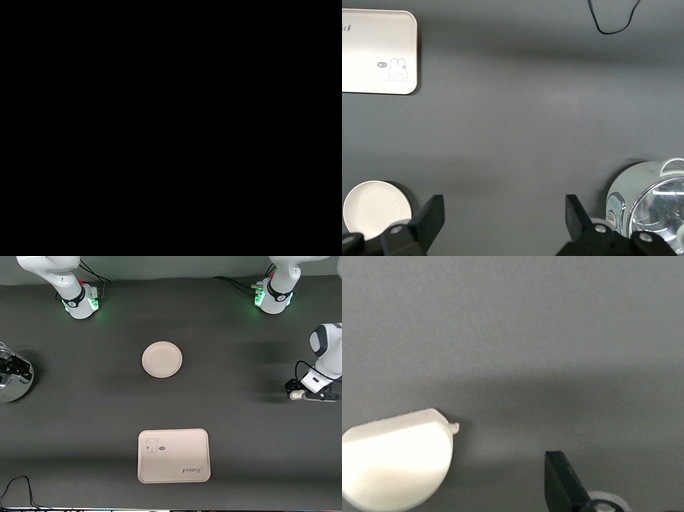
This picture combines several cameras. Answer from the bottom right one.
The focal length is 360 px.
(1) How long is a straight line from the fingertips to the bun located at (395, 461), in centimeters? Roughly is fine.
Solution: Distance is 3 centimeters.
